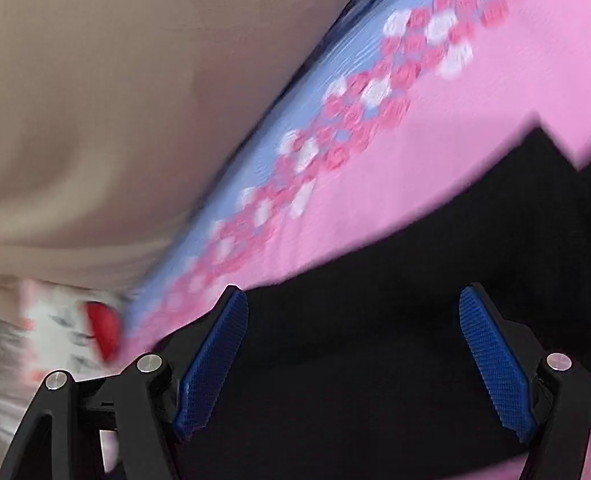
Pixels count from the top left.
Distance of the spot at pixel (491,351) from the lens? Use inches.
About 3.2 inches.
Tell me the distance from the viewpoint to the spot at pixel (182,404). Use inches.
About 2.8 inches.
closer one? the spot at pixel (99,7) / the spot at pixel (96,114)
The spot at pixel (99,7).
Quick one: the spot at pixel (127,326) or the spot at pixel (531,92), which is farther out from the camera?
The spot at pixel (127,326).
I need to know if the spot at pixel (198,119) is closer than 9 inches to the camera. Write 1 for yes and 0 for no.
0
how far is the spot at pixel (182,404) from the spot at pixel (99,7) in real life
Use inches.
About 13.0 inches.
